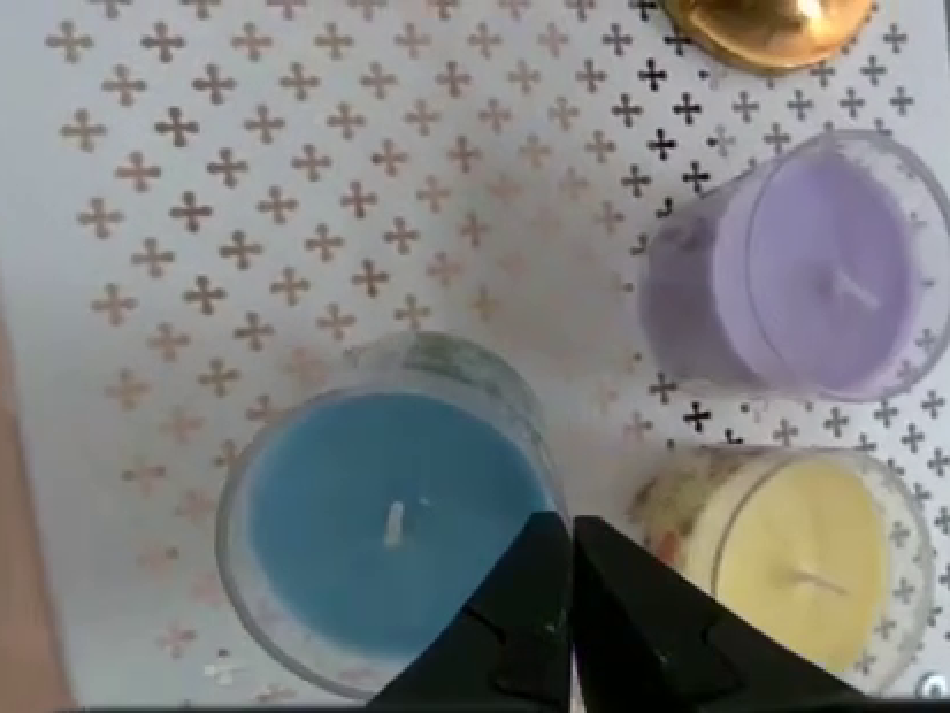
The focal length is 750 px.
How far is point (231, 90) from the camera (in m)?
0.142
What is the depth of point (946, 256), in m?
0.196
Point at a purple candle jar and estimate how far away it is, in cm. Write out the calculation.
Pixel: (803, 284)
Opposite edges: (801, 146), (801, 394)
Size in pixels = 394 - 146 = 248 px
True size ≈ 4.9 cm
Distance from the camera = focal length × true size / size in pixels = 750 × 4.9 / 248 = 14.8 cm
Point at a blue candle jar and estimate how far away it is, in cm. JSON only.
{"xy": [389, 484], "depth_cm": 10.7}
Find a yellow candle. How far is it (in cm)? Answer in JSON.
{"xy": [762, 520], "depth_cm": 13.8}
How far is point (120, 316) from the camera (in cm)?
13.7
